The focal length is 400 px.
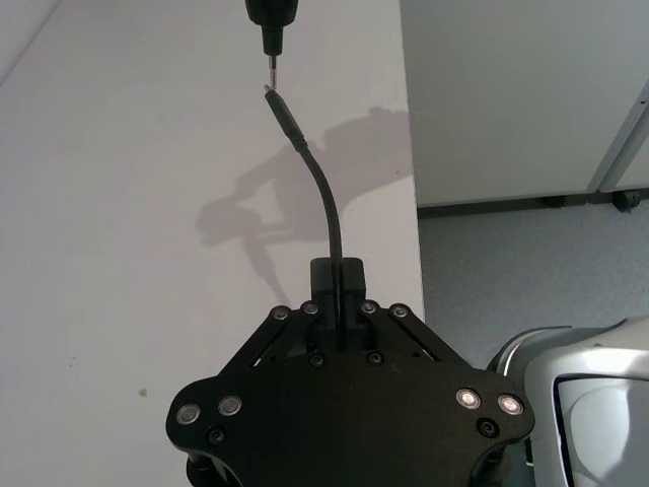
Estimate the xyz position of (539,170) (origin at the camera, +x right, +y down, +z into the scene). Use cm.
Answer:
(73.7, -25.3, 134.9)

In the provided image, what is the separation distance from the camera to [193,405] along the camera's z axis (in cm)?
10.4

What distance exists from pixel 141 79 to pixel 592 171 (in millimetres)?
1452

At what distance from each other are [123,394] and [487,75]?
3.556ft

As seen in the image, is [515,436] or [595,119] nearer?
[515,436]

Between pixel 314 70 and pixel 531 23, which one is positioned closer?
pixel 314 70

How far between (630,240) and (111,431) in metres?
1.768

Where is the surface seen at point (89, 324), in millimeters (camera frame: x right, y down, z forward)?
(-173, 58, 293)

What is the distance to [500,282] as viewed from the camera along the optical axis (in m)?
1.437

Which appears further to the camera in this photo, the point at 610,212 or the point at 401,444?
the point at 610,212

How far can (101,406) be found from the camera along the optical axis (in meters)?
0.262

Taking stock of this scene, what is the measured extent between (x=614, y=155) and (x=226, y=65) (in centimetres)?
134.9

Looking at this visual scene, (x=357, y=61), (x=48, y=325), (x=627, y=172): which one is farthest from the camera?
(x=627, y=172)

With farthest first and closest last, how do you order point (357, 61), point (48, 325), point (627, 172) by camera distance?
point (627, 172)
point (357, 61)
point (48, 325)

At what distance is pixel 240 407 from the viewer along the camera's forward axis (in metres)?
0.103

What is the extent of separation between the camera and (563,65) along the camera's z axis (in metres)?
1.007

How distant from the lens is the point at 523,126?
1172 mm

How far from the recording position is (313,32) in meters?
0.467

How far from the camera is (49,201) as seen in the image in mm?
373

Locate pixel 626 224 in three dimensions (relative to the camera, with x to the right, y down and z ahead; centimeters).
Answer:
(115.5, -7.8, 150.7)

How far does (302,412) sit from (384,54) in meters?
0.414

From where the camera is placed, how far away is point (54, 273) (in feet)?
1.061
